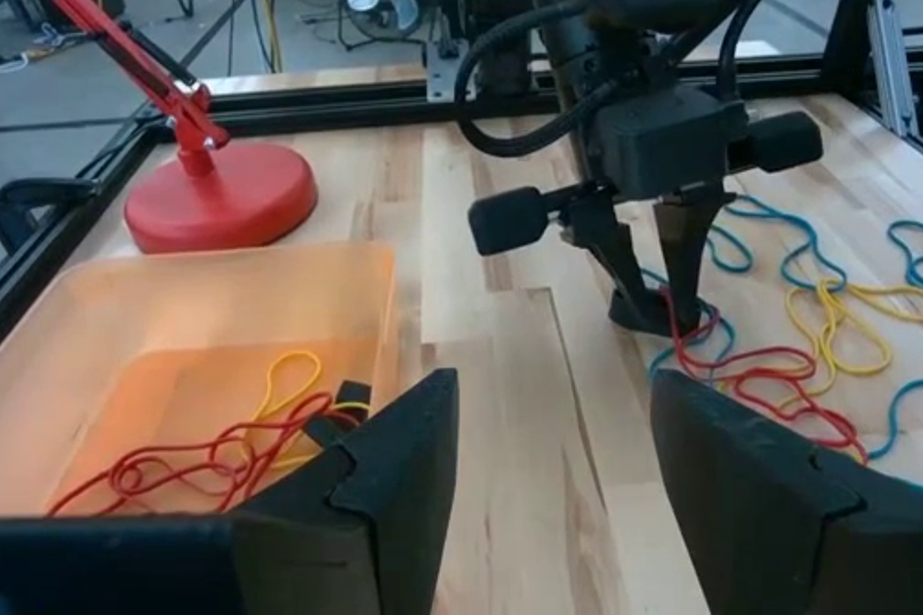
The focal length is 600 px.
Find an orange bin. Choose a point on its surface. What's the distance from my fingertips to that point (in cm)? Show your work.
Where the fingertips would meet: pixel (558, 394), depth ≈ 11.0 cm
Orange bin: pixel (129, 365), depth ≈ 35.7 cm
Ahead = object depth - fingertip depth = 35.7 - 11.0 = 24.7 cm
Right of the fingertips ≈ -23.7 cm
Down from the fingertips ≈ 2.6 cm
Straight-line distance = √(ahead² + right² + down²) = √(24.7² + (-23.7)² + 2.6²) = 34.3 cm
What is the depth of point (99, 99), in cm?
290.9
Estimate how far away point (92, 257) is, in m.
0.447
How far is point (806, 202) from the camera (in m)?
0.473
